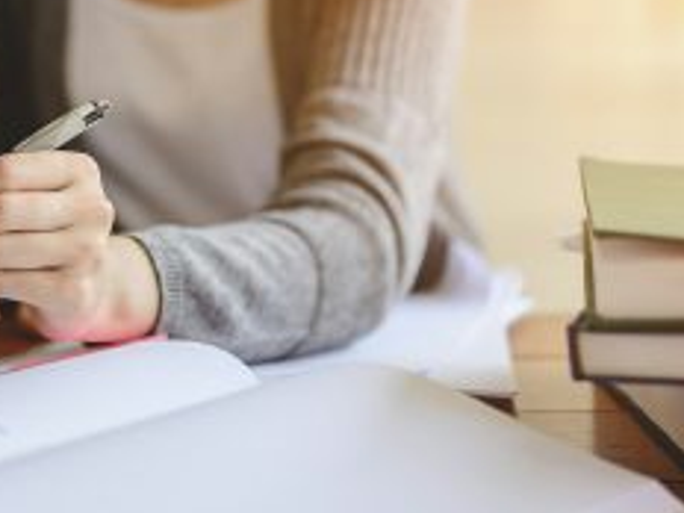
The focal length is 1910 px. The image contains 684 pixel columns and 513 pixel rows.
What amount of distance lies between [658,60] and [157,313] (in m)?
7.82

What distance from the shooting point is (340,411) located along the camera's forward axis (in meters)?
0.80

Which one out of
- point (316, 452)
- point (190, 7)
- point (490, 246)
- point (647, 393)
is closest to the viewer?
point (316, 452)

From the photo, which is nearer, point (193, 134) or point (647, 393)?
point (647, 393)

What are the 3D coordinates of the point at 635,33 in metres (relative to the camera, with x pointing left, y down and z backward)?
(-1.61, -1.23, -10.54)

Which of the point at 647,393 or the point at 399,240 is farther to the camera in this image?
the point at 399,240

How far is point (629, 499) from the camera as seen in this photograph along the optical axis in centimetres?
77

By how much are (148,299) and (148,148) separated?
1.93ft

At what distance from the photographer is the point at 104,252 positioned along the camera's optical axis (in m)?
1.02

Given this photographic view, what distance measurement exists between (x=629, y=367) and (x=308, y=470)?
145mm

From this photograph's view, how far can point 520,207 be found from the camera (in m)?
4.47

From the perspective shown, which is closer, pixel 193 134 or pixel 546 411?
pixel 546 411

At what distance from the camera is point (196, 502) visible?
684mm

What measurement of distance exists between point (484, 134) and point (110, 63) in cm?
436

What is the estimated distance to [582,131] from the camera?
5949 mm

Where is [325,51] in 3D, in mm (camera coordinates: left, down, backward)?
(12, -151, -1400)

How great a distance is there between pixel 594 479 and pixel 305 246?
42 centimetres

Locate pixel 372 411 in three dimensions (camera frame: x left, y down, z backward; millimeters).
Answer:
(-13, 65, -804)

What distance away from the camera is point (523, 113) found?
6.50 metres

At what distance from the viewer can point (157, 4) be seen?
64.1 inches

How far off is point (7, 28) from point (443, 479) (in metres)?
1.00

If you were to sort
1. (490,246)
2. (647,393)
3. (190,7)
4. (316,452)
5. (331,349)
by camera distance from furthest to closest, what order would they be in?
(490,246)
(190,7)
(331,349)
(647,393)
(316,452)

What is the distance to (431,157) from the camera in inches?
53.2
